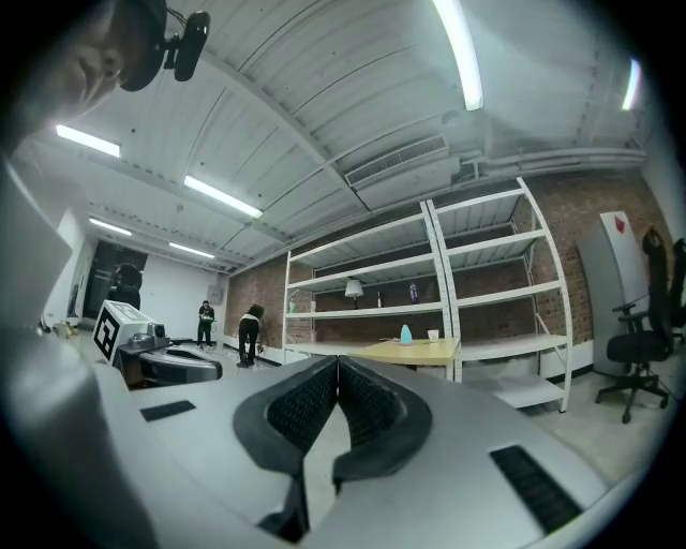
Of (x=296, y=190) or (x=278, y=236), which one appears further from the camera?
(x=278, y=236)

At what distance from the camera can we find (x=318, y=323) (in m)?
2.638

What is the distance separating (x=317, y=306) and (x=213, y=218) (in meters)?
2.786

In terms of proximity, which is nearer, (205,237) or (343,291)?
(343,291)

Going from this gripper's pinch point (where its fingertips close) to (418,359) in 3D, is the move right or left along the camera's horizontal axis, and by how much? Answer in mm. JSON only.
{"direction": "right", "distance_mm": 369}

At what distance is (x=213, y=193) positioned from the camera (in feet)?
5.371

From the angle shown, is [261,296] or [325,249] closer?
[325,249]

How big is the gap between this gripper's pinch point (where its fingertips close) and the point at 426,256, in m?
1.410

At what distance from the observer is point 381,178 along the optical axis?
5.996 ft

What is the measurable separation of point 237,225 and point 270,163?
6.161ft

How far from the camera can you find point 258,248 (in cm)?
419.4

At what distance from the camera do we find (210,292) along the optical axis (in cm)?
492.7

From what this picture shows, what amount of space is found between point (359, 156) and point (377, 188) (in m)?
0.474

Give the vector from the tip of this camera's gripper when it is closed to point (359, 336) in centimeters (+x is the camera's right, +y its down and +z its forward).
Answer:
(28.8, 77.5, 205.8)

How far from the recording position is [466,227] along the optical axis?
59.90 inches

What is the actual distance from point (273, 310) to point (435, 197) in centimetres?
367.6

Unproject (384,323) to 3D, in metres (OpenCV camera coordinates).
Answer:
(0.578, 0.604, 2.006)

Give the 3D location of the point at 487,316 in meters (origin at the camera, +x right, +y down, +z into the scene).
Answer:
(1.561, 0.426, 1.336)

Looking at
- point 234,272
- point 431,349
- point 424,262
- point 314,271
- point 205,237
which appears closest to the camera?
point 431,349

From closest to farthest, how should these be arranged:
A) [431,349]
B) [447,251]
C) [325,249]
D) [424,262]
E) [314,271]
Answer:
[431,349] < [447,251] < [424,262] < [325,249] < [314,271]

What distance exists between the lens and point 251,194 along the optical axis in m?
2.273

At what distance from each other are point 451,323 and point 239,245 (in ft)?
15.478

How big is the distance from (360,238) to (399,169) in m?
0.990

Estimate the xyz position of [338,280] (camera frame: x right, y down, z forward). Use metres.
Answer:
(-0.015, 0.047, 1.935)

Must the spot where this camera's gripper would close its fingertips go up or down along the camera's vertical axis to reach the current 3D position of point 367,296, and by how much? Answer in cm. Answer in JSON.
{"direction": "down", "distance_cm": 22.8}

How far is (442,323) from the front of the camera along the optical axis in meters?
1.602

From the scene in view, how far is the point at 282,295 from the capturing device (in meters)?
3.343
